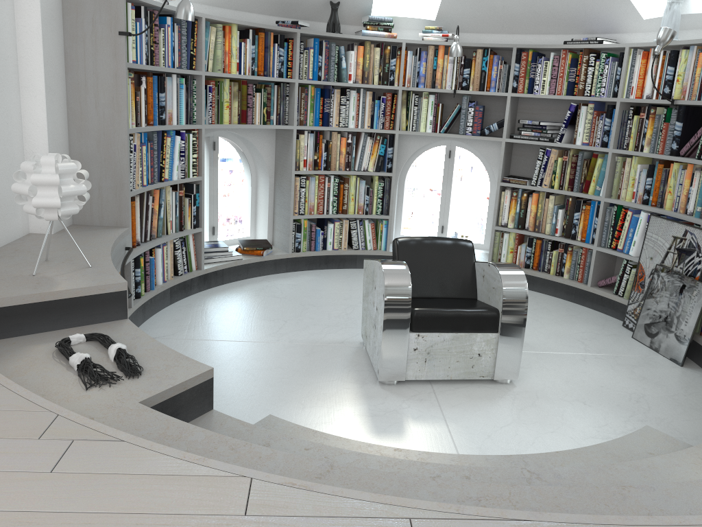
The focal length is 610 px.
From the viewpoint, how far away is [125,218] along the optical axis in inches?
145

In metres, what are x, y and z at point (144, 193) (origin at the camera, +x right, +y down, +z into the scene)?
(-1.38, -0.35, 4.04)

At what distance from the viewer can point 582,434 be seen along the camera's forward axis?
3.00m

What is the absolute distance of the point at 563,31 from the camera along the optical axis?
5.12 metres

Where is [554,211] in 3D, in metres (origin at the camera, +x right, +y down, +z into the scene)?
(1.71, -0.29, 5.08)

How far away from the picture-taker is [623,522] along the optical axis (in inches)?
51.4

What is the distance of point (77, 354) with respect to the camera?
224 cm

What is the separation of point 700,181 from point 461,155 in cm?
2680

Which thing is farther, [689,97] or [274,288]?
[274,288]

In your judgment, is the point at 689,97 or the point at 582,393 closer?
the point at 582,393

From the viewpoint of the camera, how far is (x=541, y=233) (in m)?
5.22

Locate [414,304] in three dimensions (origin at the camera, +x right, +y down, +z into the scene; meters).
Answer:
(0.36, 0.34, 3.47)

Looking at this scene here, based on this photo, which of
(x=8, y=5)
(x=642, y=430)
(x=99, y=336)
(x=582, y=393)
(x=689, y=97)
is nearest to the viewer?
(x=99, y=336)

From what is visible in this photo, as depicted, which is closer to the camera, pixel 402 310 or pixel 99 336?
pixel 99 336

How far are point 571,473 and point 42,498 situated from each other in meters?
1.63

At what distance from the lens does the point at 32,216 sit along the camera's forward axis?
11.2 feet

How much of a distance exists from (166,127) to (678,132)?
3.51m

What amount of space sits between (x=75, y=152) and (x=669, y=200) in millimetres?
3964

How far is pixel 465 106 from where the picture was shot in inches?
208

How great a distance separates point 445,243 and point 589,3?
7.88ft

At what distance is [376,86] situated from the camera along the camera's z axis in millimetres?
5279

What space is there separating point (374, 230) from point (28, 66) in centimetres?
320

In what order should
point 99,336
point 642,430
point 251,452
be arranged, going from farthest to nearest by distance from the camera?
point 642,430
point 99,336
point 251,452
